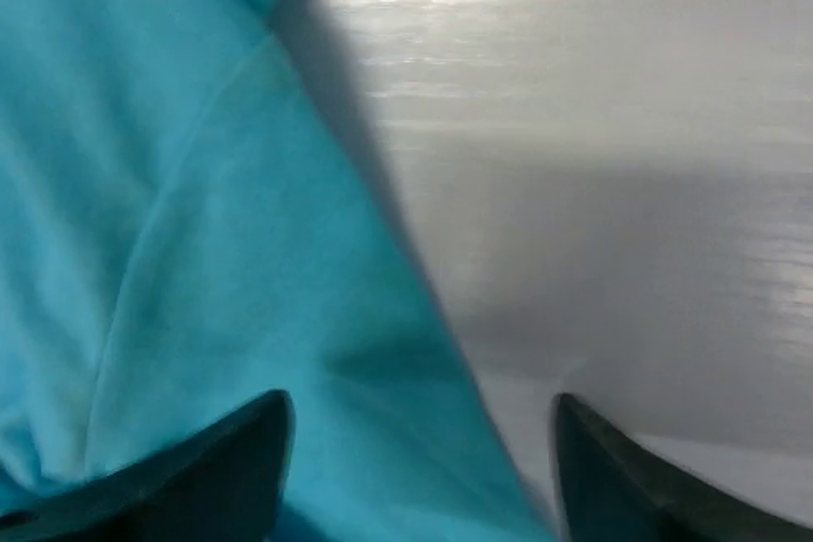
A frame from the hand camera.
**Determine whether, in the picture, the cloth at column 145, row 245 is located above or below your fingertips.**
above

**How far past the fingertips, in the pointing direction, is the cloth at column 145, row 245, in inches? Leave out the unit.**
1.3

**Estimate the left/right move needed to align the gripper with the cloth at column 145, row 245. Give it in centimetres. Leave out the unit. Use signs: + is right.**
-6.6

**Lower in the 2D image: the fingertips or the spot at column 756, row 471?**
the spot at column 756, row 471

